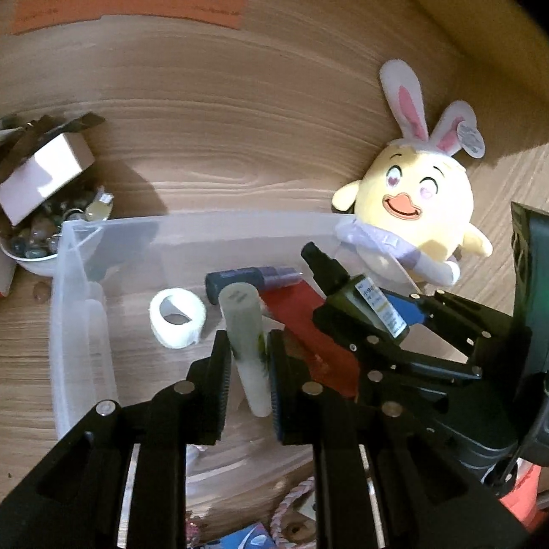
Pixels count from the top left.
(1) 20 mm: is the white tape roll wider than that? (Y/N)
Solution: Y
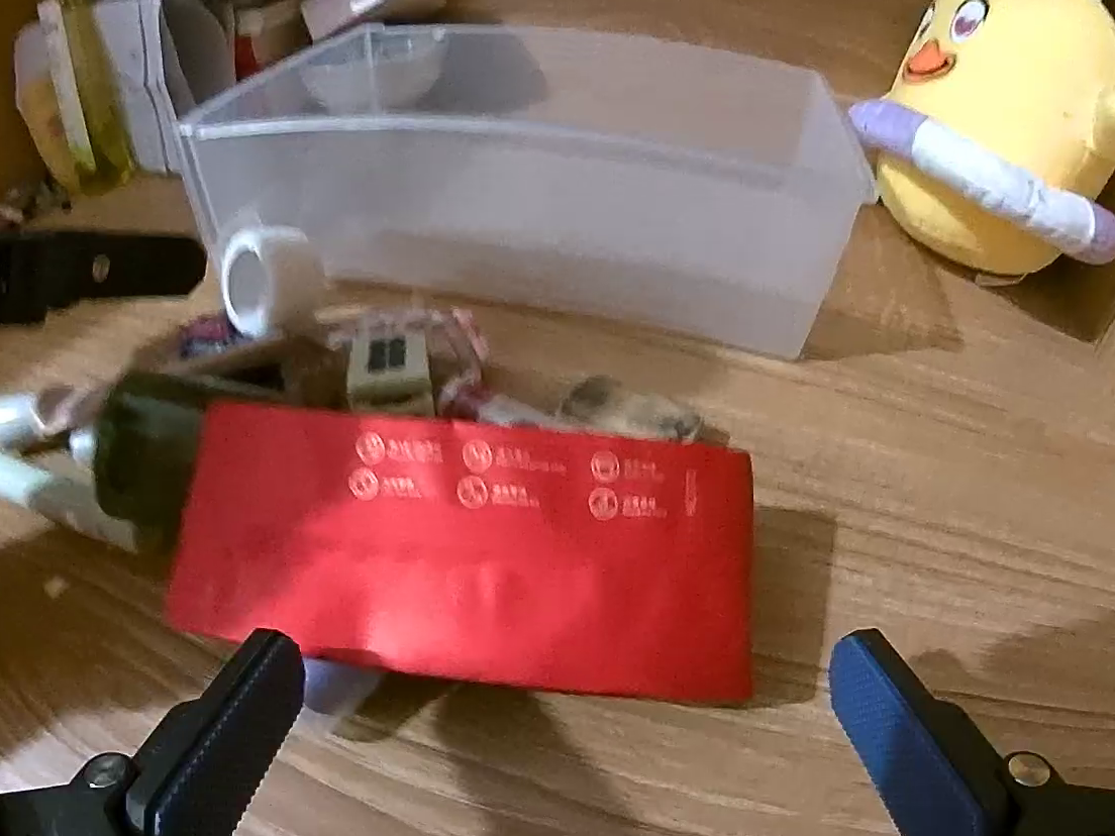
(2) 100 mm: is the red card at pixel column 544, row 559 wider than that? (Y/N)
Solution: N
